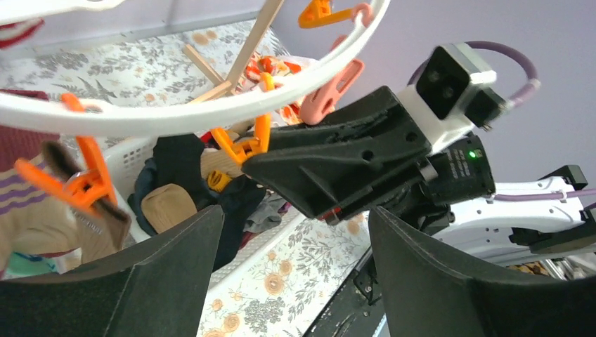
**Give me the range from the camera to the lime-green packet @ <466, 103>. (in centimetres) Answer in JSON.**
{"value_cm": null}

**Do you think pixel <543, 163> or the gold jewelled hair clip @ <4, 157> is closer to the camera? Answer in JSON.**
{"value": null}

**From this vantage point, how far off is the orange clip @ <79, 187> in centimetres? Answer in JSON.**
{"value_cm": 13.9}

